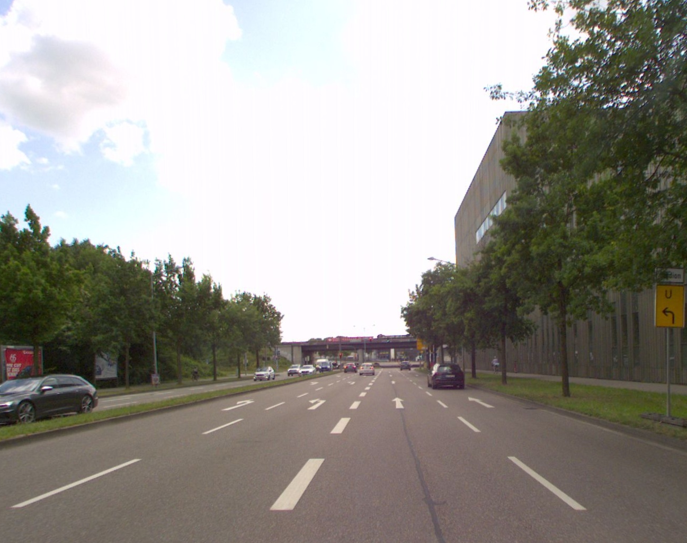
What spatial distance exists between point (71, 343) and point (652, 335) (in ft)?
123

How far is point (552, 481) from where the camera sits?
596cm

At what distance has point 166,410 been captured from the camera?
1650cm

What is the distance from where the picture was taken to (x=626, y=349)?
27036 millimetres

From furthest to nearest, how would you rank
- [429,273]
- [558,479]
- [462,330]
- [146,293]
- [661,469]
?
[429,273] → [146,293] → [462,330] → [661,469] → [558,479]

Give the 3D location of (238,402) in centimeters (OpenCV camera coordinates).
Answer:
(-405, 505, 1978)

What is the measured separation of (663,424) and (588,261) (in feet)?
21.8

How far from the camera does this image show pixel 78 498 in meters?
5.71

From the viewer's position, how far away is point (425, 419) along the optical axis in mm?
13034

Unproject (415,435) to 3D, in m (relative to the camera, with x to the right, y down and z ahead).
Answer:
(1.49, 3.30, 10.04)

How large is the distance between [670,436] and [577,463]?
9.16ft

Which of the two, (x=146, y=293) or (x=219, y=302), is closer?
(x=146, y=293)

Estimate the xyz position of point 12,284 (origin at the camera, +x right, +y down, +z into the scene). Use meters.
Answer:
(-17.04, 0.84, 28.26)

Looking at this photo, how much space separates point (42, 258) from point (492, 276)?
78.3 feet

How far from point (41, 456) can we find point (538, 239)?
621 inches

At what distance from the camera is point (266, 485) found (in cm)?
609

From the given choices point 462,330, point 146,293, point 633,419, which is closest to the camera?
point 633,419

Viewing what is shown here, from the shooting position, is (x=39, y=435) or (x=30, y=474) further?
(x=39, y=435)

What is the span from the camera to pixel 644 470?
6427mm

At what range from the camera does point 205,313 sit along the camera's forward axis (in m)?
48.9

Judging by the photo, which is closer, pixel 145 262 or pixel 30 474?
pixel 30 474

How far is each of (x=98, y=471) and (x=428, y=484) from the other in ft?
15.2

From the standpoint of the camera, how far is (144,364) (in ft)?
179
